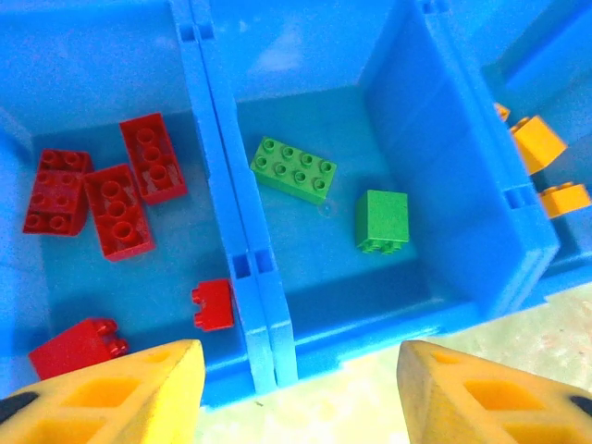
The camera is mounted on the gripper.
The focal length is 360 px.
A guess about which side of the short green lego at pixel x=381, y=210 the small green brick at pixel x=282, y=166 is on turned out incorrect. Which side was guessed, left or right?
right

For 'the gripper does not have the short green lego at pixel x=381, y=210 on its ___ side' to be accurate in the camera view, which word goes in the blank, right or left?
left

